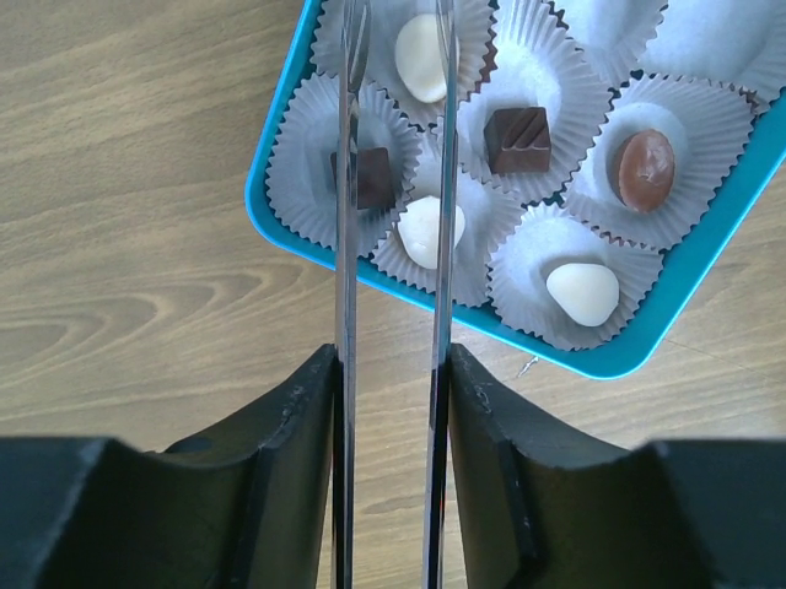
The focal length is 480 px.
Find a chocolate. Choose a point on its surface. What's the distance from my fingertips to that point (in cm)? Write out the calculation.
Where the fingertips would meet: at (391, 355), depth ≈ 14.9 cm
Chocolate: at (517, 131), depth ≈ 21.3 cm
Ahead = object depth - fingertip depth = 21.3 - 14.9 = 6.4 cm
Right of the fingertips ≈ 5.5 cm
Down from the fingertips ≈ -9.2 cm
Straight-line distance = sqrt(ahead^2 + right^2 + down^2) = sqrt(6.4^2 + 5.5^2 + (-9.2)^2) = 12.5 cm
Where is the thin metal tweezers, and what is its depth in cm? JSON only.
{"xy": [356, 31], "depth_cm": 20.6}
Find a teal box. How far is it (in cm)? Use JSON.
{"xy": [689, 263], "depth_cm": 20.7}
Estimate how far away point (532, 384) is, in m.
0.277
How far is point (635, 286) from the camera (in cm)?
22.8
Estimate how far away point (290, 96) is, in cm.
20.2
